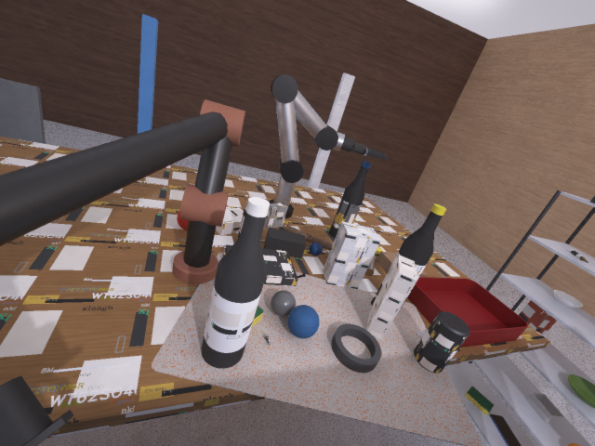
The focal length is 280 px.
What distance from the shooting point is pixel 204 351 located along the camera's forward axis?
471mm

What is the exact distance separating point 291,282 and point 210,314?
30.4cm

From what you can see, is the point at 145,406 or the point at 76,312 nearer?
the point at 145,406

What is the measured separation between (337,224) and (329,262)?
0.284 meters

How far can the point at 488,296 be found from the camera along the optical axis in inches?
35.48

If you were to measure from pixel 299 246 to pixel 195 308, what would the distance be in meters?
0.362

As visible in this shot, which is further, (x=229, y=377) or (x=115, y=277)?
(x=115, y=277)

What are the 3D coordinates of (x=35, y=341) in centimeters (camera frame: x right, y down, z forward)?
(-40.6, 18.4, 42.8)

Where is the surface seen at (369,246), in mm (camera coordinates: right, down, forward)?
(192, 63, 735)

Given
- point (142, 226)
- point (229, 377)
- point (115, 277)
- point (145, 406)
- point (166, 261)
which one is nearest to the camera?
point (145, 406)

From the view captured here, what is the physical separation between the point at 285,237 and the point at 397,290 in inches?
14.53

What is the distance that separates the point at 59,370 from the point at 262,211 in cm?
37.9

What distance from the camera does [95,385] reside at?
1.309 ft

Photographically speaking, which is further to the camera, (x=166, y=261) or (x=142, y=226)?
(x=142, y=226)

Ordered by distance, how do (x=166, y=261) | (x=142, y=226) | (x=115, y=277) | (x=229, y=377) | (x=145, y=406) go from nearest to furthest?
(x=145, y=406) < (x=229, y=377) < (x=115, y=277) < (x=166, y=261) < (x=142, y=226)

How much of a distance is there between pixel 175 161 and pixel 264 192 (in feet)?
2.728

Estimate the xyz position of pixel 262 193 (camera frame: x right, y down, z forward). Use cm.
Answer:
(-16.0, -13.4, 126.4)

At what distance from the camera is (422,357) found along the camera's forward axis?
23.63 inches

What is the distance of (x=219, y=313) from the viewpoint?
42.3 cm

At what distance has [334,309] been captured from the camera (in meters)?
0.690

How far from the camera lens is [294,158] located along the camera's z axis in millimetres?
1004

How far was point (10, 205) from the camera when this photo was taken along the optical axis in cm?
25.4

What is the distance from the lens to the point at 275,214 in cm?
96.4
